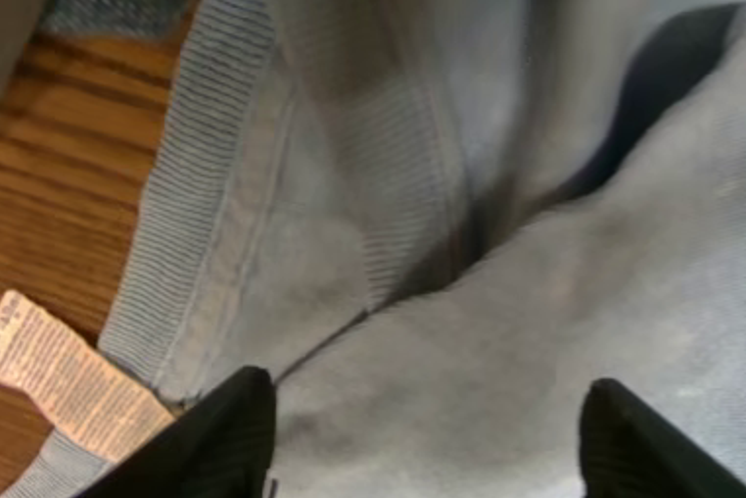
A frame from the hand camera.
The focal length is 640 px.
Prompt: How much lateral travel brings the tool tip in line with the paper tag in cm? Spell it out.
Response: nine centimetres left

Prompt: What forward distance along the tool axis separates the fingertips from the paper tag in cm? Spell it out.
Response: four centimetres

